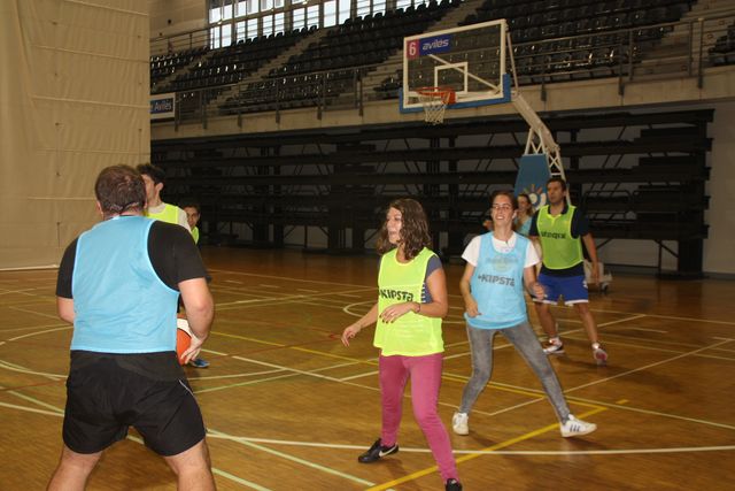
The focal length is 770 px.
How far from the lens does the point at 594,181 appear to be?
17156 mm

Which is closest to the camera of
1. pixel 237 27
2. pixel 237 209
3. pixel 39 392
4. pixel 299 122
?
pixel 39 392

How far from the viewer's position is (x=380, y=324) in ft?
14.2

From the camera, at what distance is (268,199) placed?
24.5 metres

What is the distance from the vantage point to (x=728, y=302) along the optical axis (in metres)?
12.8

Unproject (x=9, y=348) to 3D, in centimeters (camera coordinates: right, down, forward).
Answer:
(-385, 111, 824)

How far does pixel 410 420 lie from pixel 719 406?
8.48ft

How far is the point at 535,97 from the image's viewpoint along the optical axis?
55.1ft

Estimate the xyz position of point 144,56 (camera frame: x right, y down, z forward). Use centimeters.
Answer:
(-564, -475, 1931)

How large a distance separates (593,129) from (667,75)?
129 inches

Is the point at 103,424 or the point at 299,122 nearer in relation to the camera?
the point at 103,424

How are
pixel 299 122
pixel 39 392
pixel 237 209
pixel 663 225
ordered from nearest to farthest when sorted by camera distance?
pixel 39 392 → pixel 663 225 → pixel 299 122 → pixel 237 209

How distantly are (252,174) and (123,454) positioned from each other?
22049mm

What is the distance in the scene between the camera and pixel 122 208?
9.79 feet

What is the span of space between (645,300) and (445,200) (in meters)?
7.87

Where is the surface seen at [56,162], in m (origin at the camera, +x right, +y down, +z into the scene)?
(-7.31, -1.95, 18.00)

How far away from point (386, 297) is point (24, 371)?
447 cm

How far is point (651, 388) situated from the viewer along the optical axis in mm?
6789

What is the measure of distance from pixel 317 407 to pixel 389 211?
7.55ft

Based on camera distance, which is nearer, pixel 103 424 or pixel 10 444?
pixel 103 424

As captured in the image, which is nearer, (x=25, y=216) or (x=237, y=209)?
(x=25, y=216)

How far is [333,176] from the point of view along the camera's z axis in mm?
22750

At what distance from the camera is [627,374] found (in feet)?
24.2
